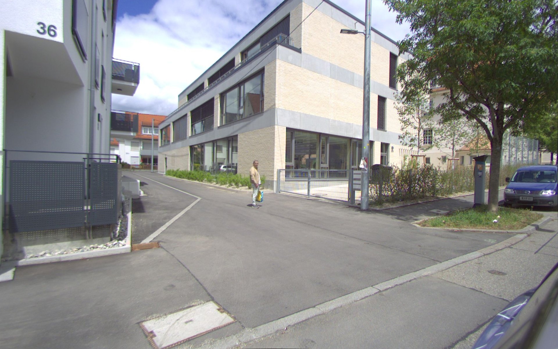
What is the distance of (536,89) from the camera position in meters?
8.75

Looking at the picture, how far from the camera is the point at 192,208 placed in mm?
10051

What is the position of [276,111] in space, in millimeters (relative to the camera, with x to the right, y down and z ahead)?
(67, -3170, 15944)

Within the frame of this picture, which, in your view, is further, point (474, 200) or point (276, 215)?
point (474, 200)

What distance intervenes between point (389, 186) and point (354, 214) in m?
2.60

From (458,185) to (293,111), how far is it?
974 centimetres

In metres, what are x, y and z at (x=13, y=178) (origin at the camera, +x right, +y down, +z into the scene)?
(-3.76, 0.11, 4.15)

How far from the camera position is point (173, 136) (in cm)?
3801

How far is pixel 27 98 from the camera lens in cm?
610

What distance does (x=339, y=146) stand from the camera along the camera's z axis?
2515cm

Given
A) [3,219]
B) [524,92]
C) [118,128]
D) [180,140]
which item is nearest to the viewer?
[3,219]

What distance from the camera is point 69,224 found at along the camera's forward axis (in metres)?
4.52

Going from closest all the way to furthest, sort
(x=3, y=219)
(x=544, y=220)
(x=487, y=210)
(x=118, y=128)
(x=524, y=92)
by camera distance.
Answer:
(x=3, y=219), (x=544, y=220), (x=487, y=210), (x=524, y=92), (x=118, y=128)

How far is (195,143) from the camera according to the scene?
28.7 metres

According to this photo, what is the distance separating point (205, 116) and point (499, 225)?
23.3m

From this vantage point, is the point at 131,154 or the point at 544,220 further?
the point at 131,154

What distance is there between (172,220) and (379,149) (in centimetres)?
1866

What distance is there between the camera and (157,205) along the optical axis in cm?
1039

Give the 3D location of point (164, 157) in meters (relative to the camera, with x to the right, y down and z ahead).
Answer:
(-15.93, -1.86, 41.66)

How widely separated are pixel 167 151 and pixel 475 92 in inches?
1472

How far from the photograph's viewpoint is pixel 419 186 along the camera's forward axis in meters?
12.3

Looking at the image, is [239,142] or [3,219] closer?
[3,219]

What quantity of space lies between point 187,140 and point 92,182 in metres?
27.5
